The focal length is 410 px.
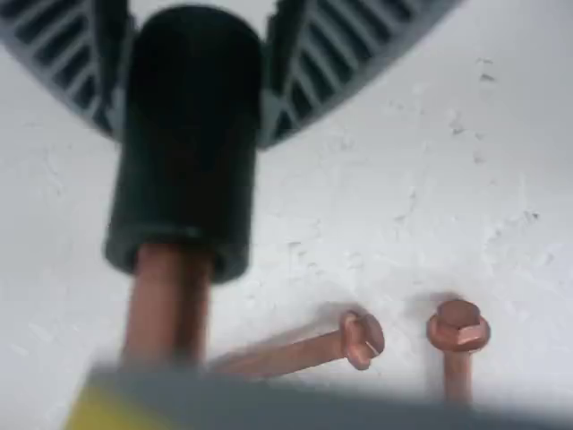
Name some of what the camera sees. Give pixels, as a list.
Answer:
- black sleeve [183, 144]

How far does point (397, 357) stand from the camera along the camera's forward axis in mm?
234

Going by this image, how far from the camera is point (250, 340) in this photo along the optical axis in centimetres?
23.9

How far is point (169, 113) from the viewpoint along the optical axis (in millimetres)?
65

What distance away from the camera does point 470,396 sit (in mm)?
221
